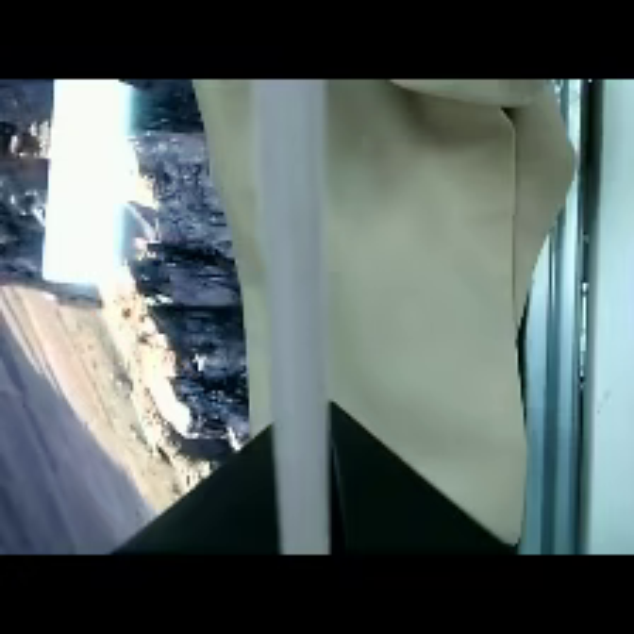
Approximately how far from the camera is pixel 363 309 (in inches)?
16.06

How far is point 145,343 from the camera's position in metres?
0.40

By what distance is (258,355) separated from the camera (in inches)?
15.96

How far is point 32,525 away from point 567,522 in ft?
1.07

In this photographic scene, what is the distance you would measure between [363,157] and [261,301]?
0.350 ft

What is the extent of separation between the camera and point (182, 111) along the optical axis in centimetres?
40.5

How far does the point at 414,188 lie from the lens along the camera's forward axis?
1.352 ft

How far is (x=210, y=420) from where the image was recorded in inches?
15.87

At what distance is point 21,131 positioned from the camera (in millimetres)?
402

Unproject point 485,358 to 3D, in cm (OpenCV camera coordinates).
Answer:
(11.4, 1.8, 41.2)

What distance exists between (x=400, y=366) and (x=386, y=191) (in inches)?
4.18

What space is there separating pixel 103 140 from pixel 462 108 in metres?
0.22

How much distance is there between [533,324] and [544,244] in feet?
0.17

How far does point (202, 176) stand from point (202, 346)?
0.332 feet

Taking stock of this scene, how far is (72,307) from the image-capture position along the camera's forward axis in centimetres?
40.2

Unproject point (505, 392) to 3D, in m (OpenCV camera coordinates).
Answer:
(0.126, 0.038, 0.411)

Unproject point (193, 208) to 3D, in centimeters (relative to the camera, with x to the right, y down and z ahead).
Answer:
(-6.1, -7.2, 40.4)

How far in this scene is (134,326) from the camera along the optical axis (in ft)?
1.32
